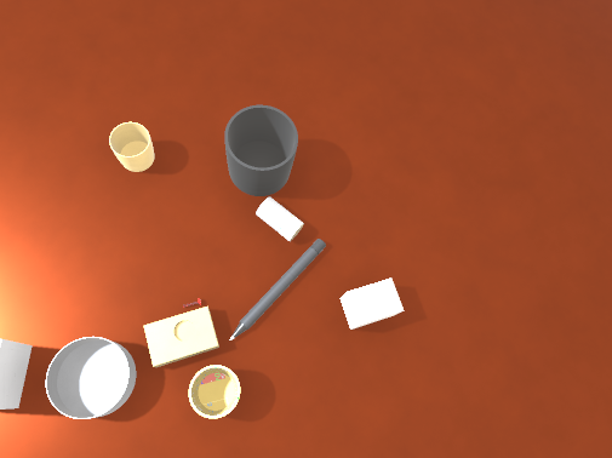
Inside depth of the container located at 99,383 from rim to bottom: 27 mm
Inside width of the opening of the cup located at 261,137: 71 mm
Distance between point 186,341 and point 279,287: 111 mm
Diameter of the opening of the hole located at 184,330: 21 mm
